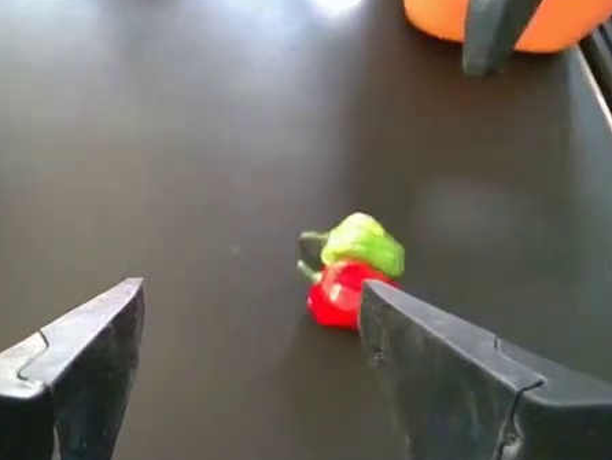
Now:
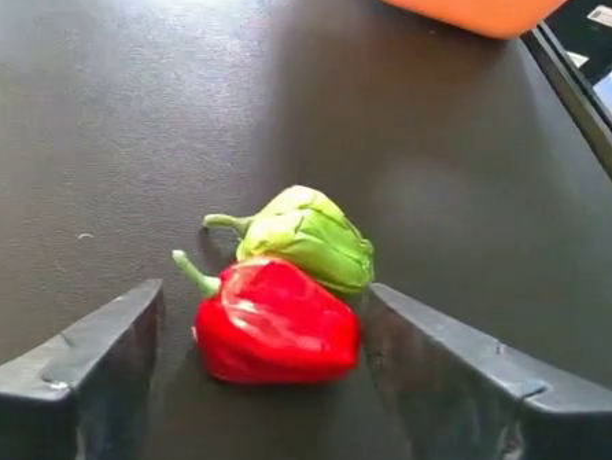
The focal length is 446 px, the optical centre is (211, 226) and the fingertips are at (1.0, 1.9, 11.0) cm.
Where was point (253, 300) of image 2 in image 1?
[341, 283]
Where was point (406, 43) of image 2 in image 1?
[453, 71]
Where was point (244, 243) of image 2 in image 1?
[325, 251]
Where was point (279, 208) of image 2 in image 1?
[343, 229]
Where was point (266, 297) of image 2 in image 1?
[349, 281]
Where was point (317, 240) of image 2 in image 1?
[367, 249]
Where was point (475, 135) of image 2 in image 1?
[509, 151]
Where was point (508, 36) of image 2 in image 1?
[556, 49]
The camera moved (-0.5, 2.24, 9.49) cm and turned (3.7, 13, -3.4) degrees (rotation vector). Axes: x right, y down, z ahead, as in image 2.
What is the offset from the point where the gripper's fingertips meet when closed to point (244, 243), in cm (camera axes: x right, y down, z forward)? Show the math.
In image 1: (325, 251)
Lens distortion: small
Corrected for the turn = (325, 251) rotated by (-3.7, -13, 3.4) degrees = (219, 283)
Disparity in y = 283 − 243 = 40 px
Pixels from centre = 283 − 226 = 57 px
Depth = (focal length × move down − pixels from centre × move ahead) ÷ disparity = (446 × 2.24 − 57 × 9.49) ÷ 40 = (999.04 − 540.93) ÷ 40 = 458.11 ÷ 40 = 11.5 cm
Right of the camera = (x − centre x) × depth ÷ focal length = (244 − 211) × 11.5 ÷ 446 = 0.9 cm
Down from the camera = (y − centre y) × depth ÷ focal length = (243 − 226) × 11.5 ÷ 446 = 0.4 cm
From the fingertips = (right, down, depth) − fingertips = (0.9, 0.4, 11.5) − (1.0, 1.9, 11.0) = (-0.1, -1.5, 0.5) cm
Between the fingers? maybe
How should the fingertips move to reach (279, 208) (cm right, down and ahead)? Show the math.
In image 1: (343, 229)
Lens distortion: small
Corrected for the turn = (343, 229) rotated by (-3.7, -13, 3.4) degrees = (237, 262)
Disparity in y = 262 − 208 = 54 px
Pixels from centre = 262 − 226 = 36 px
Depth = (focal length × move down − pixels from centre × move ahead) ÷ disparity = (446 × 2.24 − 36 × 9.49) ÷ 54 = (999.04 − 341.64) ÷ 54 = 657.4 ÷ 54 = 12.2 cm
Right of the camera = (x − centre x) × depth ÷ focal length = (279 − 211) × 12.2 ÷ 446 = 1.9 cm
Down from the camera = (y − centre y) × depth ÷ focal length = (208 − 226) × 12.2 ÷ 446 = -0.5 cm
From the fingertips = (right, down, depth) − fingertips = (1.9, -0.5, 12.2) − (1.0, 1.9, 11.0) = (0.9, -2.4, 1.2) cm
Between the fingers? no
